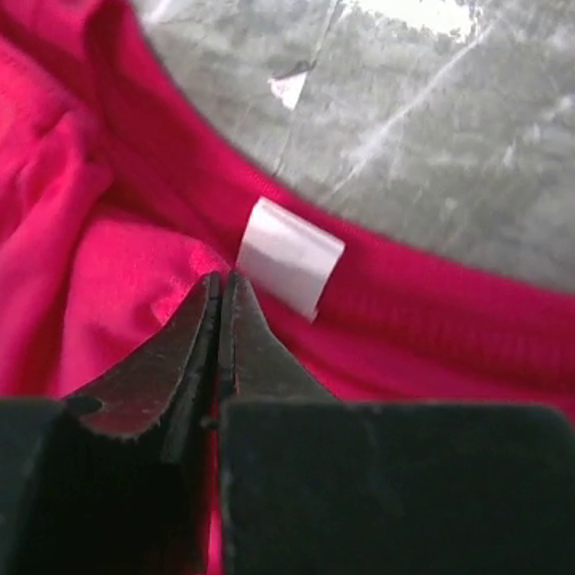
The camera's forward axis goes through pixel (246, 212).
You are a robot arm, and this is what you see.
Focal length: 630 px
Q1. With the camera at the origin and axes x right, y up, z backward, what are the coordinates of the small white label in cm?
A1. 1.1, -1.1, -16.2

